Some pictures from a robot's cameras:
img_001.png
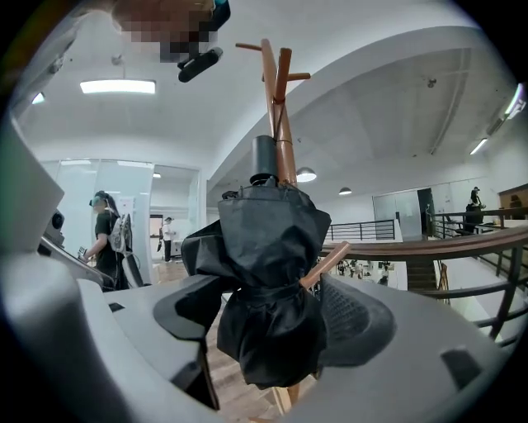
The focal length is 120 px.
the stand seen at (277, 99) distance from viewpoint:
0.18 m
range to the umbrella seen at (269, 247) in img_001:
0.10 m
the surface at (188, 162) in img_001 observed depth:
2.39 m
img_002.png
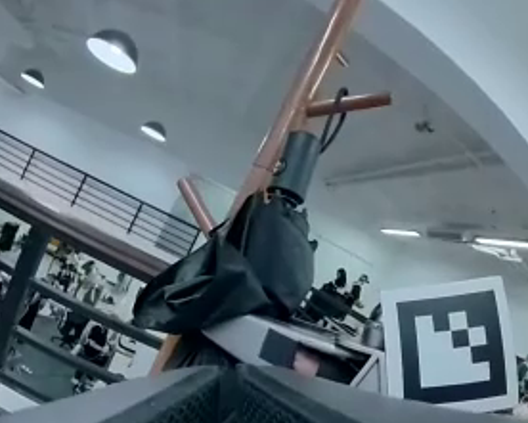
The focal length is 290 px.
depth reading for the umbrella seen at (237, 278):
0.19 m
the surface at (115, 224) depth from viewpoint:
6.17 m
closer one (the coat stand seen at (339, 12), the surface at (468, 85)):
the coat stand seen at (339, 12)
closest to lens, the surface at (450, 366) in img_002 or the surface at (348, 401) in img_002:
the surface at (348, 401) in img_002
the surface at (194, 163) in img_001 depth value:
2.48 m
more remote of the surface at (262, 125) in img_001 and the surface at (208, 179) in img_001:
the surface at (208, 179) in img_001
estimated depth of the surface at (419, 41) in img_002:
1.12 m
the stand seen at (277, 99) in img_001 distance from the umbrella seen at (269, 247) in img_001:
0.25 m
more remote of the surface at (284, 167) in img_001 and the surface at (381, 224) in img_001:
the surface at (381, 224) in img_001
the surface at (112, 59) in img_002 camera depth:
2.55 m
